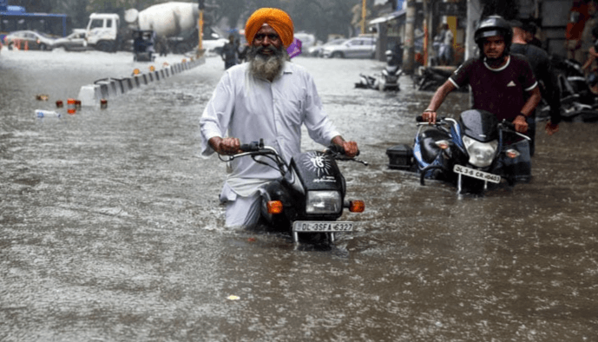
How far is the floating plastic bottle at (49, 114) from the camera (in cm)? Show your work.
Endpoints: (34, 113), (60, 115)
Physical size ≈ 39.6 cm
Apparent size = √((60 − 34)² + (115 − 113)²) = 26 px
Focal length ≈ 1060 px
Distance = focal length × physical size / apparent size = 1060 × 39.6 / 26 = 1614.5 cm
